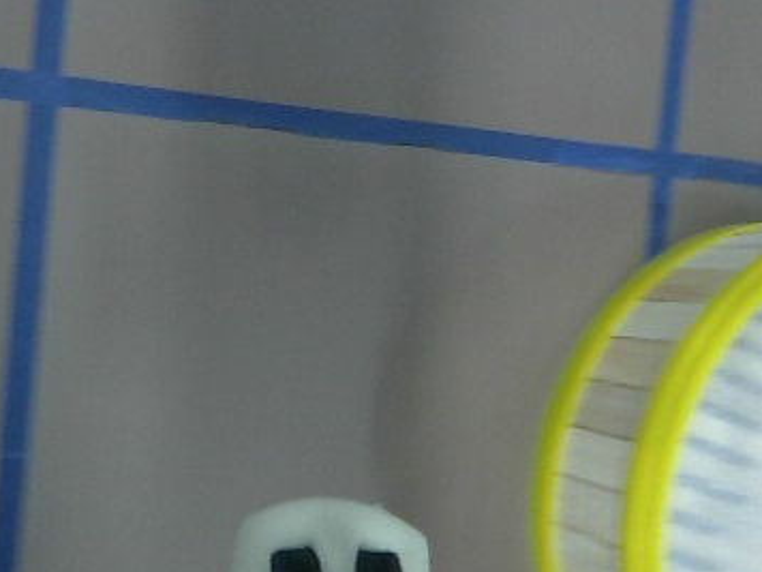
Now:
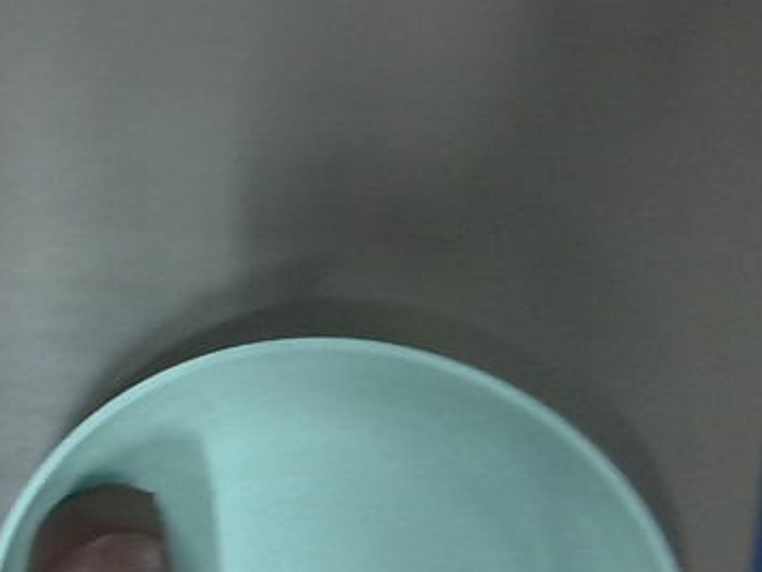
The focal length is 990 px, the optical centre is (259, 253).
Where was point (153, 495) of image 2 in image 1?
out of view
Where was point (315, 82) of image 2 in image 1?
out of view
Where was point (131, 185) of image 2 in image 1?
out of view
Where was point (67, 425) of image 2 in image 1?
out of view
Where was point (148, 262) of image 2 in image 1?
out of view
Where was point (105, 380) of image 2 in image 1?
out of view
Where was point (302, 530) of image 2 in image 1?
out of view
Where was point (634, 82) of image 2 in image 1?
out of view
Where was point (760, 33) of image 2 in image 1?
out of view
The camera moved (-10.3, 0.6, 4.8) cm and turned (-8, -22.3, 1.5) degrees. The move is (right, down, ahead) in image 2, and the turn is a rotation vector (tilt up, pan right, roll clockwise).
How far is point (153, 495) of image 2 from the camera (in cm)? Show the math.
Same point in image 1: out of view, so can't triangulate
Depth ≈ 29.0 cm
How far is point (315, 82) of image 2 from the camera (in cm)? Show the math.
Same point in image 1: out of view, so can't triangulate
Depth ≈ 27.6 cm
